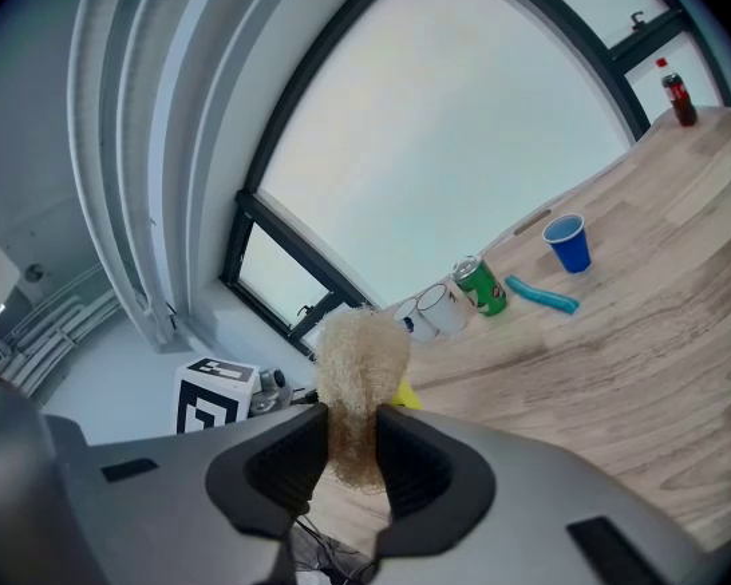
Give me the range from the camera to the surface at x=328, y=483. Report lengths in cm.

30.9 cm

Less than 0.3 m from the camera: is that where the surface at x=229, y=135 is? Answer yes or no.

no

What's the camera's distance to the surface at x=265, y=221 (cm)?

108.0 cm

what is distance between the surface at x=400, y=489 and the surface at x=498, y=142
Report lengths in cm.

101.7 cm

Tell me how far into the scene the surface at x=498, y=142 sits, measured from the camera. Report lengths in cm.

62.5 cm

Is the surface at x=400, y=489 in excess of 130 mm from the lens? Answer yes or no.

no

